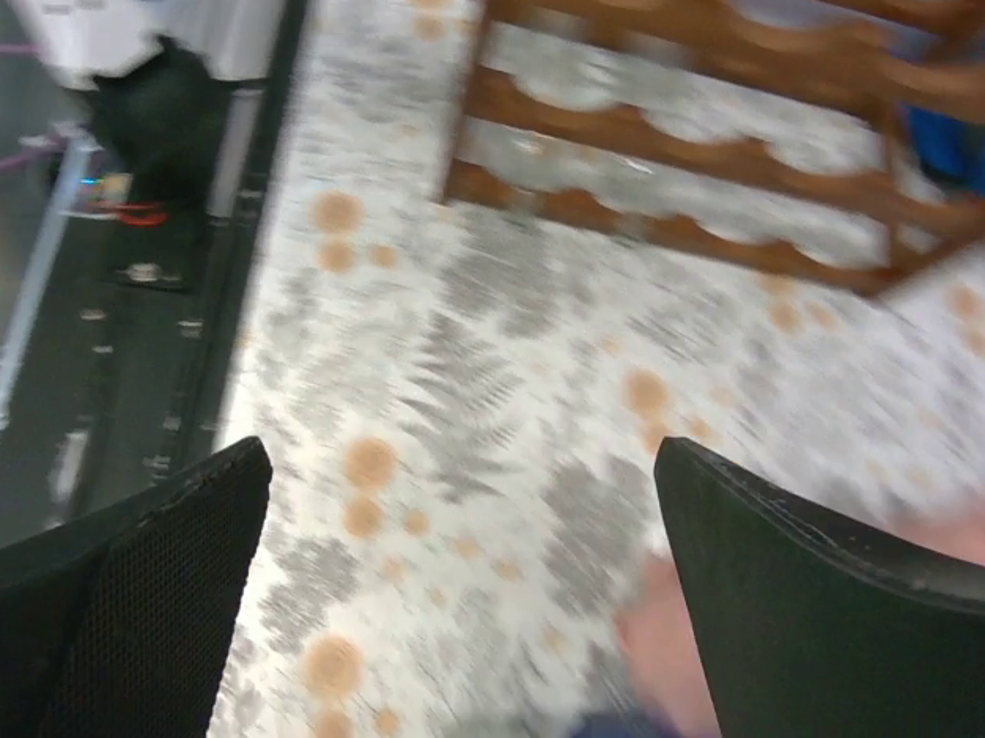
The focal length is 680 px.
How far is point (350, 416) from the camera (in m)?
0.535
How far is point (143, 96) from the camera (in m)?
0.427
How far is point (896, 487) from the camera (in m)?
0.593
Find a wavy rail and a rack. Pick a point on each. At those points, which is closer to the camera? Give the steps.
Wavy rail: at (612, 128), depth ≈ 47.8 cm
Rack: at (831, 68), depth ≈ 40.1 cm
Compare the depths: 40.1 < 47.8
Closer to the camera: rack
